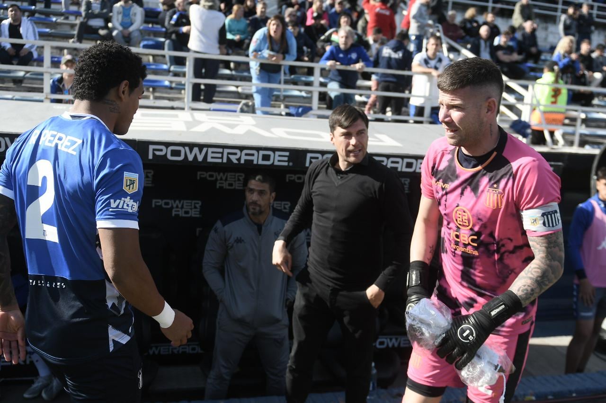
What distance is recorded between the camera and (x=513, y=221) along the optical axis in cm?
268

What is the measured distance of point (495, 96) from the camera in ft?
8.79

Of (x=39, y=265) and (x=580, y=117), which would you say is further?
(x=580, y=117)

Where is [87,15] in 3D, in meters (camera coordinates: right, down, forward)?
(-3.49, -3.02, 9.77)

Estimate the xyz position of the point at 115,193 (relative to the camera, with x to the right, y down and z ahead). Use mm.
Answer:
(-704, -31, 2258)

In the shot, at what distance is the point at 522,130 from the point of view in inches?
264

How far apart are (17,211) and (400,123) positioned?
15.7 feet

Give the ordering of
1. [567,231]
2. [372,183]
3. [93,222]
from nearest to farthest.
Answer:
1. [93,222]
2. [372,183]
3. [567,231]

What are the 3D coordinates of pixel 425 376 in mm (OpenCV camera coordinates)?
(598, 855, 2943)

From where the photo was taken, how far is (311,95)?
32.9 feet

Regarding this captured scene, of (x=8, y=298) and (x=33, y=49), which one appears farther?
(x=33, y=49)

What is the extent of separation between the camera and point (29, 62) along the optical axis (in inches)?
338

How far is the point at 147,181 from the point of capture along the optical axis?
5.33m

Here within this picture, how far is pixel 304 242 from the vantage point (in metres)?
4.72

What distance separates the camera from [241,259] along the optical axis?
15.0 ft

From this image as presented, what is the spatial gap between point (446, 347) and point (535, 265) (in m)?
0.53

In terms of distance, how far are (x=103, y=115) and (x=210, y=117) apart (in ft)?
11.3

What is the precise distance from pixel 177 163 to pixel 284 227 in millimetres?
1059

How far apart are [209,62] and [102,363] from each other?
6.24 metres

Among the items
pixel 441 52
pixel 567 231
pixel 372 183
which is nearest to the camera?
pixel 372 183

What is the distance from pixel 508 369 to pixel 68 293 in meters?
1.94

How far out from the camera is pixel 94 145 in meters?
2.30

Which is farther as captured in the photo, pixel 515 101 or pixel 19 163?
pixel 515 101
